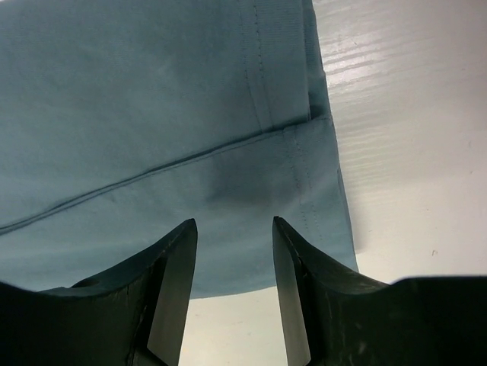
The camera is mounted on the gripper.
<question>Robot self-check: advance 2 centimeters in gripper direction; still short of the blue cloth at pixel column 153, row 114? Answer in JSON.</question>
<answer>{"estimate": true}</answer>
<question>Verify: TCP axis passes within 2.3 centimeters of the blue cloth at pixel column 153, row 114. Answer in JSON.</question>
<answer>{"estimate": false}</answer>
